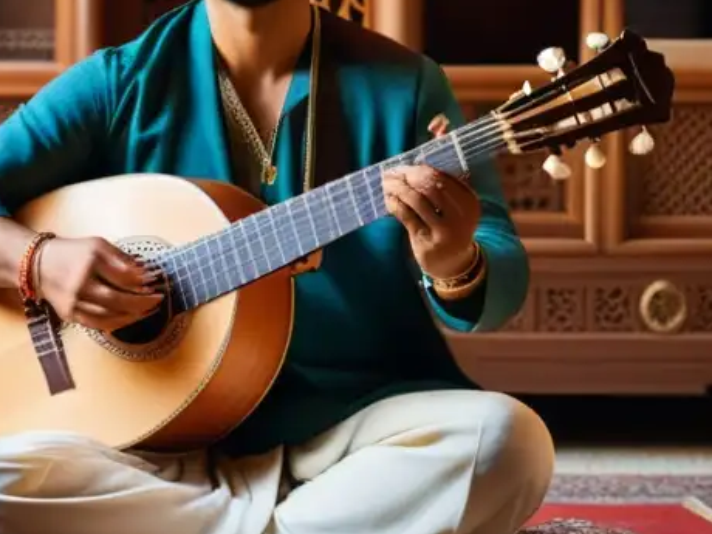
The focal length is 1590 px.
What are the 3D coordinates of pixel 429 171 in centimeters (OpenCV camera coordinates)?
(10, -13, 209)

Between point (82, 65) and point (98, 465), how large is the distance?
0.70 m

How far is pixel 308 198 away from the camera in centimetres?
220

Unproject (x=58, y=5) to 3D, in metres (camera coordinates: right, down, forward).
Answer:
(-0.69, -0.61, 3.64)

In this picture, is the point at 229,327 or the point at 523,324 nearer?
the point at 229,327

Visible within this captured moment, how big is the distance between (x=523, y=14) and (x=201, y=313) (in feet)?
7.70

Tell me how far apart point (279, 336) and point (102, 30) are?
152cm

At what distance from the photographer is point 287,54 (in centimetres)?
256

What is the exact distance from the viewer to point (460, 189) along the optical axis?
6.94 feet

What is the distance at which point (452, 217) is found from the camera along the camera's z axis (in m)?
2.12

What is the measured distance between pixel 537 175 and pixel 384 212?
1664 mm

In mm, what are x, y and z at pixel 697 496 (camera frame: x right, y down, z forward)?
(694, 464, 3337)

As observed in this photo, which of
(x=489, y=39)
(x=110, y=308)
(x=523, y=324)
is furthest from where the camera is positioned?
(x=489, y=39)

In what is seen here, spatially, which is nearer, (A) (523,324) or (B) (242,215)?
(B) (242,215)

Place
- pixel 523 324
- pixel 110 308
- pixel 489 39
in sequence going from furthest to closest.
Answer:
pixel 489 39 > pixel 523 324 > pixel 110 308

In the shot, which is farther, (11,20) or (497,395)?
(11,20)

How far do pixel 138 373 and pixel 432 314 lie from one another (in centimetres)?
53

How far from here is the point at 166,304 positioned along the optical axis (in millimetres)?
2288

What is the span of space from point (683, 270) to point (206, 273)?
1.77 m

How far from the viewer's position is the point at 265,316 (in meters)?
2.30

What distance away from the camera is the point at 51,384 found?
2384mm

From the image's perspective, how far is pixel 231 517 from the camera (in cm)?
238

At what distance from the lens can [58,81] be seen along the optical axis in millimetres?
2610
